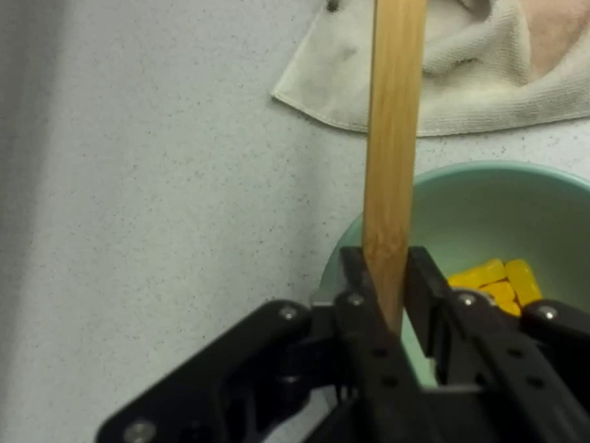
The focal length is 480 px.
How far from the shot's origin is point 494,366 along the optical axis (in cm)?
9.4

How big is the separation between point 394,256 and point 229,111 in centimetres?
25.1

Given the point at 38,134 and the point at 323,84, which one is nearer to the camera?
the point at 323,84

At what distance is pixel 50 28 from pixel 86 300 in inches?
10.26

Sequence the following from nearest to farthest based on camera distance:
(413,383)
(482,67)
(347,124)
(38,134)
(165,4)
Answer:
(413,383)
(482,67)
(347,124)
(165,4)
(38,134)

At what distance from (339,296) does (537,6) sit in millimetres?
271

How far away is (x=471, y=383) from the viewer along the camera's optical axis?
105 mm

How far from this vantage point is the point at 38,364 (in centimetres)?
42.4

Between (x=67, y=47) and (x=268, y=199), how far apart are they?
0.255m

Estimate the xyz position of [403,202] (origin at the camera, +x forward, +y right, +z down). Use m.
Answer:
(0.160, 0.036, -0.006)

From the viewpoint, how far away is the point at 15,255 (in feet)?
1.454

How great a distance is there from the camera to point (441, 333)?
0.427ft

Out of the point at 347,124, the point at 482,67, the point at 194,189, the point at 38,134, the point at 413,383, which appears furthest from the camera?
the point at 38,134

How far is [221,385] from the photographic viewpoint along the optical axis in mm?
95

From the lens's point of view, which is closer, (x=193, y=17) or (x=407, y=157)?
(x=407, y=157)

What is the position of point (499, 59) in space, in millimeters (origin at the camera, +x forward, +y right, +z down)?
(299, 128, -101)

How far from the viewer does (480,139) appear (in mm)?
309

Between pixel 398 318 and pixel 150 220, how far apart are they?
10.95 inches

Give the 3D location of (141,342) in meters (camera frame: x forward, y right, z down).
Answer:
(0.389, -0.125, 0.098)

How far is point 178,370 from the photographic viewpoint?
10.0 centimetres

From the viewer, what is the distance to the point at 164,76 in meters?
0.403

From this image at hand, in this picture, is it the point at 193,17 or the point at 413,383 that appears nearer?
the point at 413,383

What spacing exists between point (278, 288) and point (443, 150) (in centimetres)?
15.1
